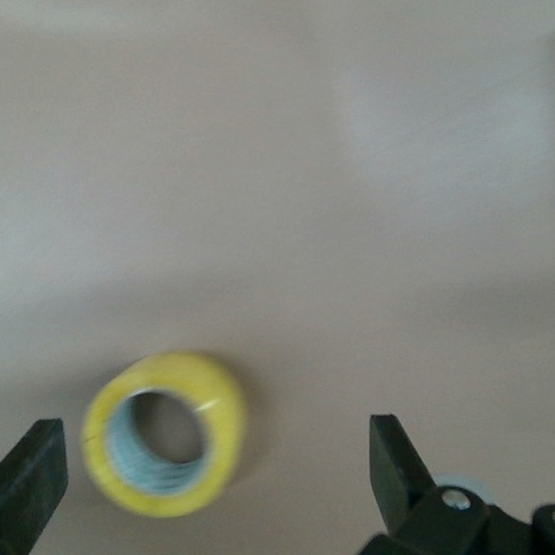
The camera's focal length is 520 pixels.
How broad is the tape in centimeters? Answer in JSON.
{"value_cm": 11.6}
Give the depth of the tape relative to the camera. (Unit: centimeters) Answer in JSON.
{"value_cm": 37.6}
